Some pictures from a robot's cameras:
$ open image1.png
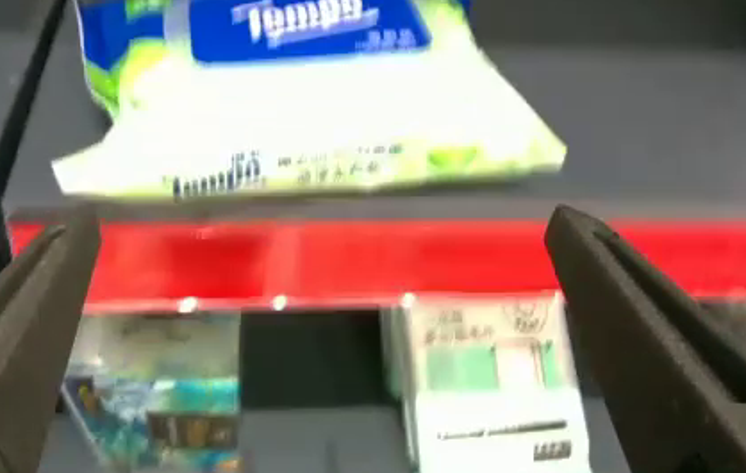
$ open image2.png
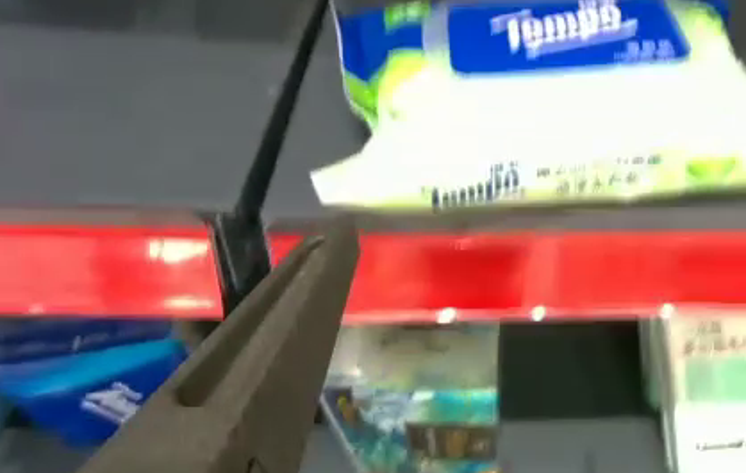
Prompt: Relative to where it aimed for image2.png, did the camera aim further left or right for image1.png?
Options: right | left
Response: right

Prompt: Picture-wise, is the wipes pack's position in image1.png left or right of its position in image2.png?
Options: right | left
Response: left

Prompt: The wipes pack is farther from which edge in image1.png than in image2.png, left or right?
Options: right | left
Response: right

